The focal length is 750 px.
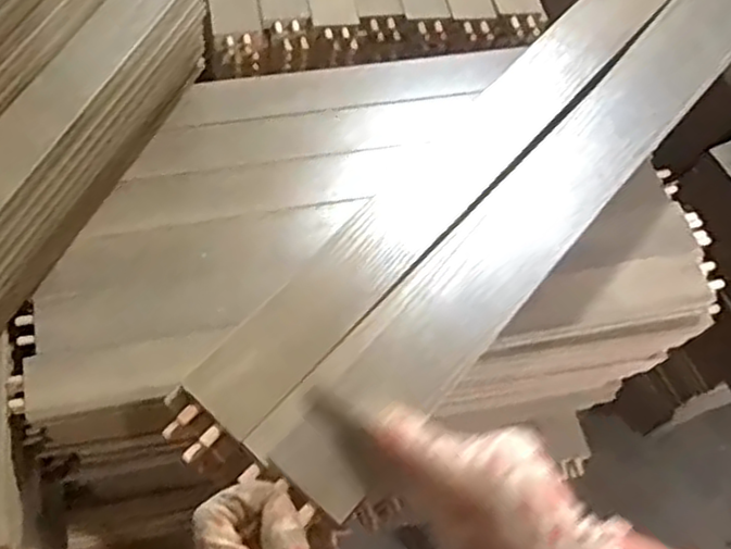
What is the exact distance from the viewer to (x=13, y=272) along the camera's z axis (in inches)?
23.04

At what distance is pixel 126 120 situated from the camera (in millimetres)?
648

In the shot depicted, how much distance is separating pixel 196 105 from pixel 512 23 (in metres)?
0.39

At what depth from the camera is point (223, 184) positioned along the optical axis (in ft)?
2.43

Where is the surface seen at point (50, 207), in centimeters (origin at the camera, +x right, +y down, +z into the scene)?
(-26.7, -5.7, 59.5)

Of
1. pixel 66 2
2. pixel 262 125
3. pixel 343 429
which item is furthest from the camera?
pixel 262 125

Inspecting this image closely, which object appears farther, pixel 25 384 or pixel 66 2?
pixel 25 384

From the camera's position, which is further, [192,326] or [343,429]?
[192,326]

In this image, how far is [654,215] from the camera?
809mm

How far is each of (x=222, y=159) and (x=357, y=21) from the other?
0.25 metres

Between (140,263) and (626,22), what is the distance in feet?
1.70

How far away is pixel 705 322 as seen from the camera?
803mm

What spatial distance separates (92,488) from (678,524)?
969 millimetres

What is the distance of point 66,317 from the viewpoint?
650mm

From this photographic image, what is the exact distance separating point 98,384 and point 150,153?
0.788 feet

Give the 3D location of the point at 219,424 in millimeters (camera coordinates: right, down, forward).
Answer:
(-95, 94, 471)

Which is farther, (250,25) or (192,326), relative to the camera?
(250,25)

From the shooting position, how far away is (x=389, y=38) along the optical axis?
0.88 meters

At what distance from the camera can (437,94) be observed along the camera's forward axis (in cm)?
82.9

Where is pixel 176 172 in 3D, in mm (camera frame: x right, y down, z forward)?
(-196, -105, 735)

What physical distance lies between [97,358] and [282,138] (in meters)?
0.29

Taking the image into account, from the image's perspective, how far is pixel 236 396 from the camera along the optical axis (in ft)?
1.57

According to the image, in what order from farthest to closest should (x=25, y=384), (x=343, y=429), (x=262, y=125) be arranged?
(x=262, y=125) > (x=25, y=384) > (x=343, y=429)
